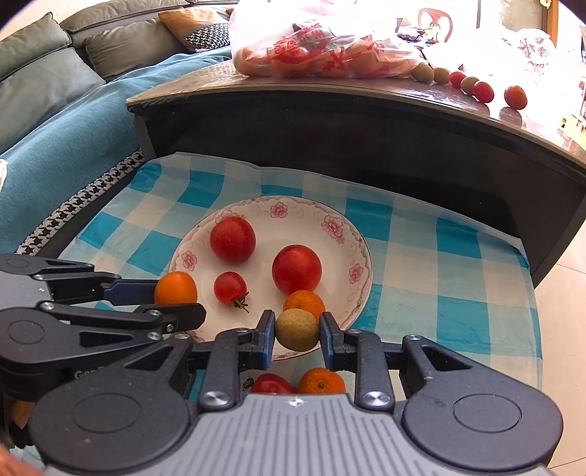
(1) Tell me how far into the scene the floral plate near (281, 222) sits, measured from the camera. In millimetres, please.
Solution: Its depth is about 294 mm.
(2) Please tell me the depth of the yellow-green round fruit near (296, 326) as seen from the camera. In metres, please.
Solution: Looks like 0.130 m.
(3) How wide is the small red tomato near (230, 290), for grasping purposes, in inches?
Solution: 1.2 in wide.
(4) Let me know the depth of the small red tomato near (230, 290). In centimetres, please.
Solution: Roughly 22.5 cm.
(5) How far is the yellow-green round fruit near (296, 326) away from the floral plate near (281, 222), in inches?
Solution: About 7.1 in.
